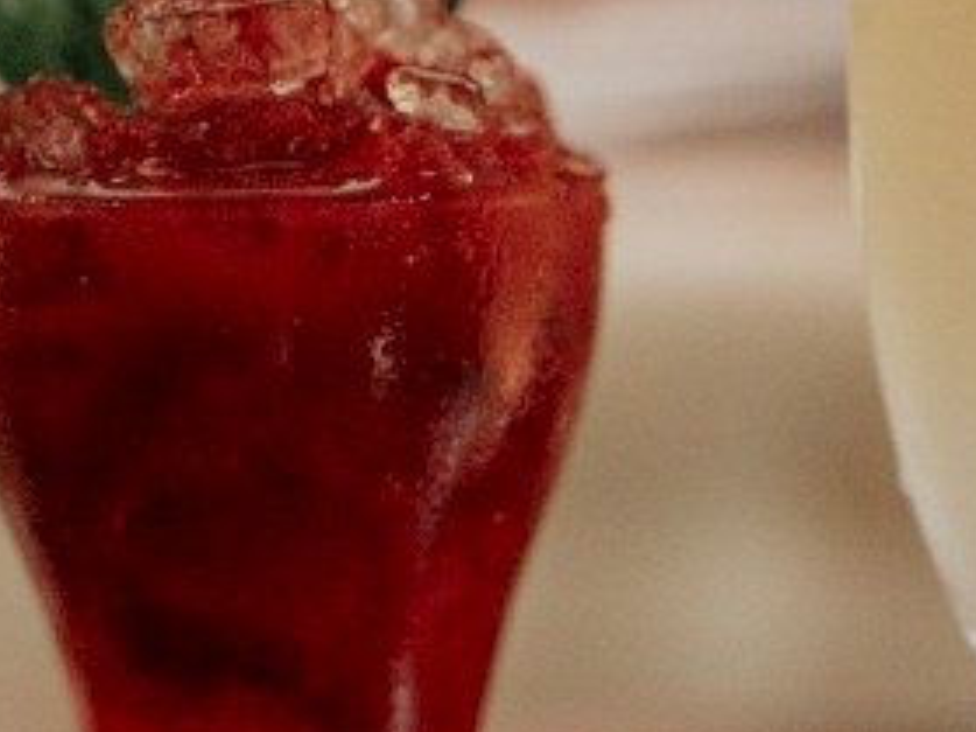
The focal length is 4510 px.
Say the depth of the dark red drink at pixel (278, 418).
19.3 inches.
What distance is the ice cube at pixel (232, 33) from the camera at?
18.8 inches.
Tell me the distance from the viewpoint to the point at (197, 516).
19.5 inches.
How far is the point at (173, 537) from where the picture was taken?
19.6 inches.
